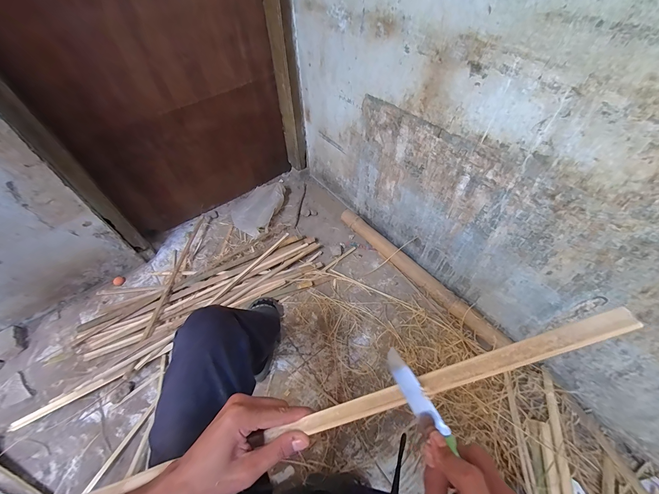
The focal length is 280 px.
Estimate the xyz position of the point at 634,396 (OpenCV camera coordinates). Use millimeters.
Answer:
(810, 398, 742)

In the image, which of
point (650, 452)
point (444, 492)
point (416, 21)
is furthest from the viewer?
point (650, 452)

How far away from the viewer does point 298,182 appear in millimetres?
1607

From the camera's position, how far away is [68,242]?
106.8cm

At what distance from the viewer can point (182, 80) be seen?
1.045 metres

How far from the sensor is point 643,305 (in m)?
0.611

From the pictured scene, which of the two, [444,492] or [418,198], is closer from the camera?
[444,492]

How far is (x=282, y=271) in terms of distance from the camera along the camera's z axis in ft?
3.927

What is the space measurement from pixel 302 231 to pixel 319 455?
0.891 metres

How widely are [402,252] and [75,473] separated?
1.332 meters

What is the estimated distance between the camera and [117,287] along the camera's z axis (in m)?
1.257

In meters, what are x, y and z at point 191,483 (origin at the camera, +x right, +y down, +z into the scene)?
(-0.137, 0.235, 0.277)

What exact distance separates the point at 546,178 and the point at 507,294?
1.347 feet

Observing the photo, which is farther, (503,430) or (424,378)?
(503,430)

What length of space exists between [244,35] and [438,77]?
794mm

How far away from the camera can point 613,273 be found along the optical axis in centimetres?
62.8

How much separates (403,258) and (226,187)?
0.994 meters

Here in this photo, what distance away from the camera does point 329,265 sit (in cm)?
122.0

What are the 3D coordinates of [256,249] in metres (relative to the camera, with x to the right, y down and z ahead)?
(-0.335, 0.012, 1.286)

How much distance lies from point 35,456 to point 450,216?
155.4cm

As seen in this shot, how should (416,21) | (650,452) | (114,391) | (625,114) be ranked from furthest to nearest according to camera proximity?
(114,391)
(650,452)
(416,21)
(625,114)

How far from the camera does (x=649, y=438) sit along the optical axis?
77.4cm

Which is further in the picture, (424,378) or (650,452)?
(650,452)
